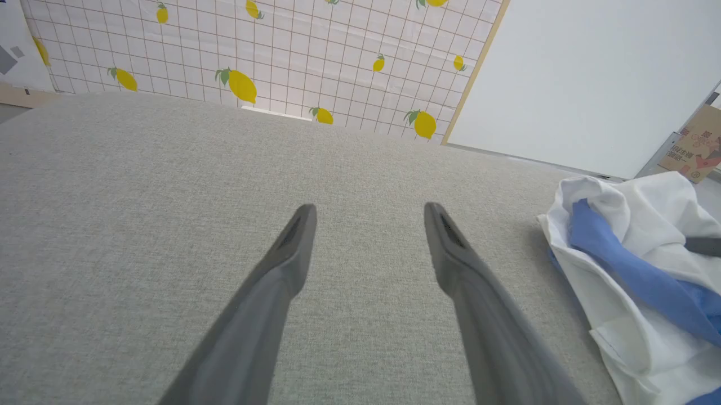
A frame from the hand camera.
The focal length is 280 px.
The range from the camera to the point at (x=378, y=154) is 13.8 inches.
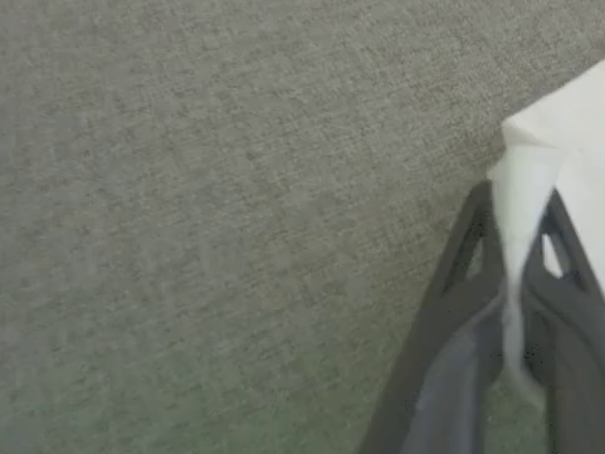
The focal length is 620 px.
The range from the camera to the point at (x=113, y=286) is 4.7 inches.
